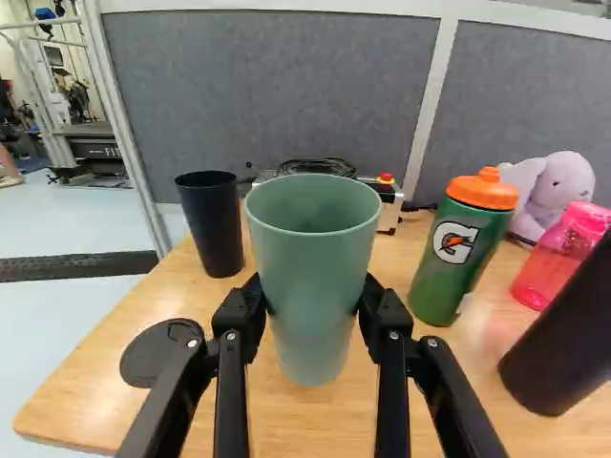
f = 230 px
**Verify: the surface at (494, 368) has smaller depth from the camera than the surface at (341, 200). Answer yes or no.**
No.

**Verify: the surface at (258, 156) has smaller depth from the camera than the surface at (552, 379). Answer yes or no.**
No.

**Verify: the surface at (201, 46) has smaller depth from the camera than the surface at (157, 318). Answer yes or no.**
No.

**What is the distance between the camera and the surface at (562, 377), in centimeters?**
20.3

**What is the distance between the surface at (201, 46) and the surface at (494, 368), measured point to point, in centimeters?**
84.9

